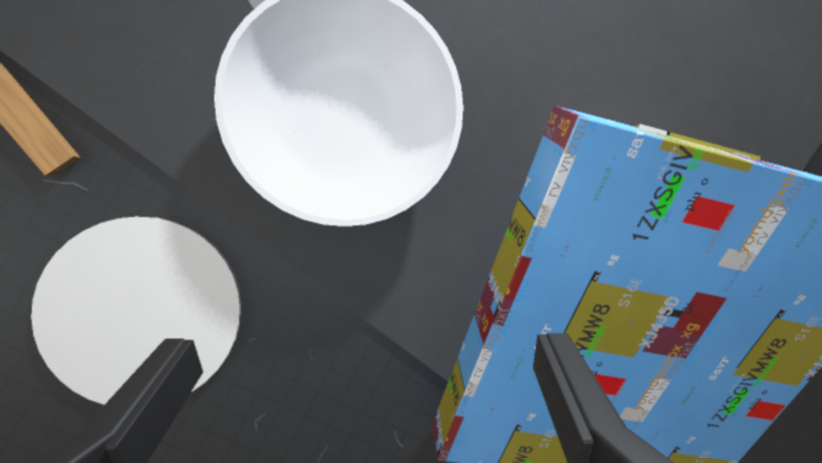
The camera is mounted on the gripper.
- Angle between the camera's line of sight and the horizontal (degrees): 81°
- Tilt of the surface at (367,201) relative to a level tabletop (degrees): 48°
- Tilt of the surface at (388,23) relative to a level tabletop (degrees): 52°
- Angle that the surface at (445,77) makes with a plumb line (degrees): 30°
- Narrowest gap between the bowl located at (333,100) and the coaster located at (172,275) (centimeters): 4 centimeters
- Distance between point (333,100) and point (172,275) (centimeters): 12 centimeters
